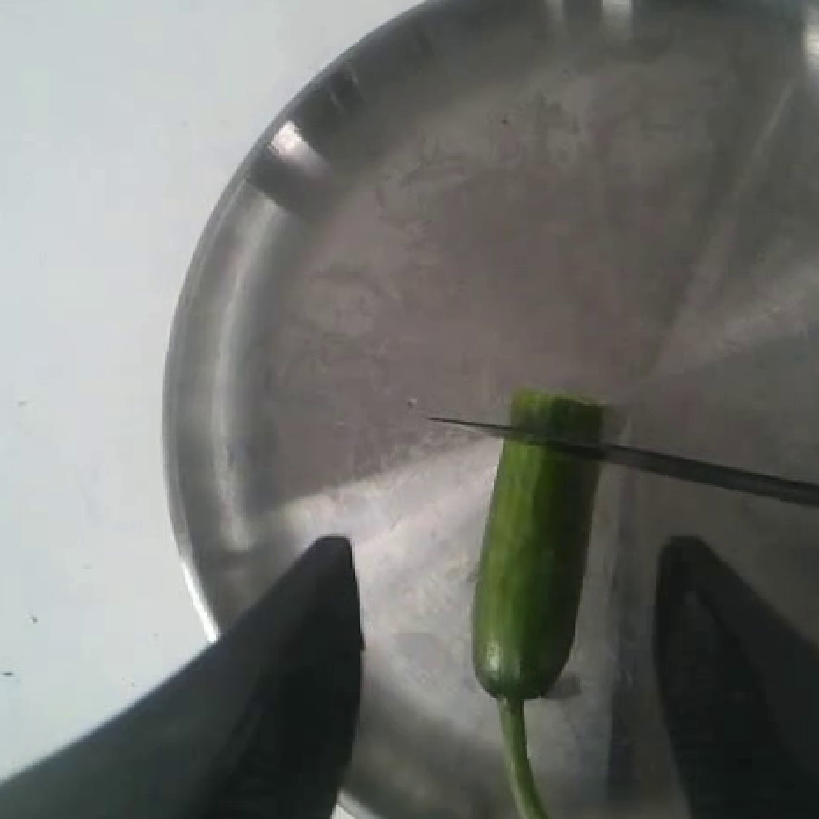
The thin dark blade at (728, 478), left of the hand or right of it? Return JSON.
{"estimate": "right"}
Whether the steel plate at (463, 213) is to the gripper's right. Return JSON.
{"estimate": false}
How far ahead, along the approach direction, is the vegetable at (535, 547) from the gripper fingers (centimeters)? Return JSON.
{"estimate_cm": 7.3}
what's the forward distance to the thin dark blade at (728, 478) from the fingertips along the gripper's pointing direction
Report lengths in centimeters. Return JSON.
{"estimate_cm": 11.0}
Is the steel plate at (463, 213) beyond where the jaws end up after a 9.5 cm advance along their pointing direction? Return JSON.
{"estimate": true}
